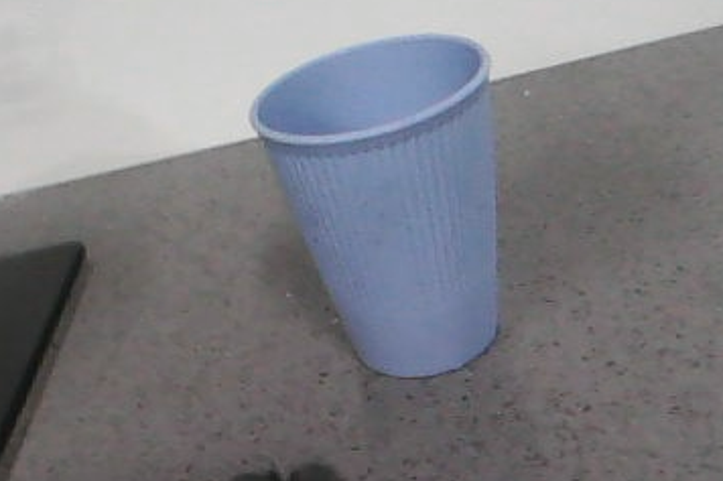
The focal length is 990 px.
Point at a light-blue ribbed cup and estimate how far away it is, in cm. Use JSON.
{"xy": [378, 130], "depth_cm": 29.5}
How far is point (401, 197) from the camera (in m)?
0.31
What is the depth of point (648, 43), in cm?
55.9
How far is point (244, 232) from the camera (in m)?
0.50
